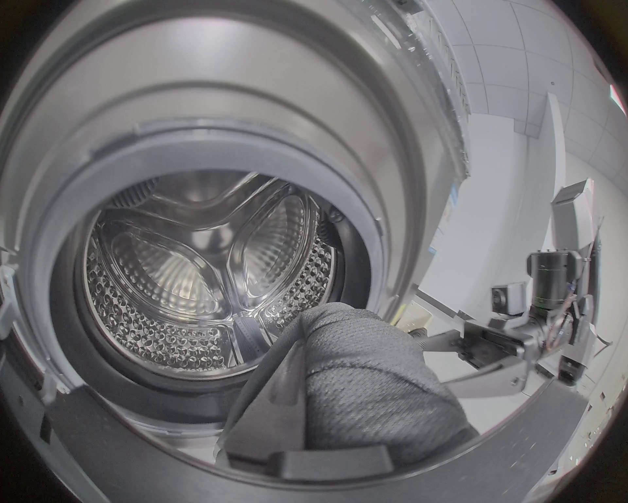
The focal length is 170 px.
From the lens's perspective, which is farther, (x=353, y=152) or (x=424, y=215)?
(x=424, y=215)

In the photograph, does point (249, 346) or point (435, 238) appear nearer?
point (435, 238)

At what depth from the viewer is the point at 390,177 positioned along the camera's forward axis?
13.3 centimetres

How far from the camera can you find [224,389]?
0.197 meters

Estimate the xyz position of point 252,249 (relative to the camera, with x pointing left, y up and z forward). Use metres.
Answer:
(0.149, 0.002, 0.400)

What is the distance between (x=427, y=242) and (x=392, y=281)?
0.085 meters

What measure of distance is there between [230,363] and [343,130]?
369 millimetres

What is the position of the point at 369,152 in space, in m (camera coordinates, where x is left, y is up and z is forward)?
(-0.042, 0.073, 0.112)

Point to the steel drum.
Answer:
(195, 275)

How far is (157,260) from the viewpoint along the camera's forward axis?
0.290 metres

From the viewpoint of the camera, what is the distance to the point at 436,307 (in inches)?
74.45

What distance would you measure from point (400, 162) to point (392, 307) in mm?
217

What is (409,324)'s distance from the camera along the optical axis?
774mm

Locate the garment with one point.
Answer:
(373, 386)

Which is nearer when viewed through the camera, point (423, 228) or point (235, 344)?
point (423, 228)

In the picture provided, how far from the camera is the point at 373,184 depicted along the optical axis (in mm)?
128

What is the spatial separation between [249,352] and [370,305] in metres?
0.253

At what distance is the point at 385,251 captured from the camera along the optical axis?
17.6cm

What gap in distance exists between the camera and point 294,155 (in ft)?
0.265
